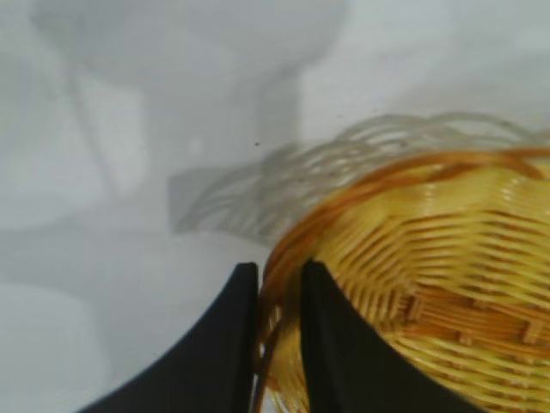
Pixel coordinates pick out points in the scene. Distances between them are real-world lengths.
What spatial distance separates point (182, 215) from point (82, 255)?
1.63 inches

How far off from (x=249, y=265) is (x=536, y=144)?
0.108 metres

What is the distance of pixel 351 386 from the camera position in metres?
0.067

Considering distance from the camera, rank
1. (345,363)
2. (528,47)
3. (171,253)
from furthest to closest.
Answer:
(171,253), (528,47), (345,363)

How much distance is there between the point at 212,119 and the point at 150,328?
0.085m

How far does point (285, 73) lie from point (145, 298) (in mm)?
98

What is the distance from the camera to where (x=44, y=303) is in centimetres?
17.2

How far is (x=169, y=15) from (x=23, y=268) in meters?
0.108

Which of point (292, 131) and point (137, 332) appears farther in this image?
point (137, 332)

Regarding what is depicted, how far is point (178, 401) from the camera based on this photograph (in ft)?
0.202

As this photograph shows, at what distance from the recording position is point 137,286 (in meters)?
0.169

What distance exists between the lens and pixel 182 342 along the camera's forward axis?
0.268 ft

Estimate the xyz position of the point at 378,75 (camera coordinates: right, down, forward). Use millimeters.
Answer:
(32, -39, 147)

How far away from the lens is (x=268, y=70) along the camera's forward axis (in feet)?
0.483

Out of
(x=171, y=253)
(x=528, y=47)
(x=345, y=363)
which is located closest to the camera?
(x=345, y=363)

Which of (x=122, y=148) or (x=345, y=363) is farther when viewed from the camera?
(x=122, y=148)

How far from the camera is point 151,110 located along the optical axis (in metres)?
0.151

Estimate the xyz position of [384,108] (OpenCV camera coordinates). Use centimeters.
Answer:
(3.5, -2.9, 15.0)

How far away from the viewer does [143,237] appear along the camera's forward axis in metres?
0.164

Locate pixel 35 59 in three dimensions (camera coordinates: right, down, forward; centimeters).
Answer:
(-8.1, -4.5, 14.8)

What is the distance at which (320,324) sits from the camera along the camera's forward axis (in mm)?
91

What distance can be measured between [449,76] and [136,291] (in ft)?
0.445
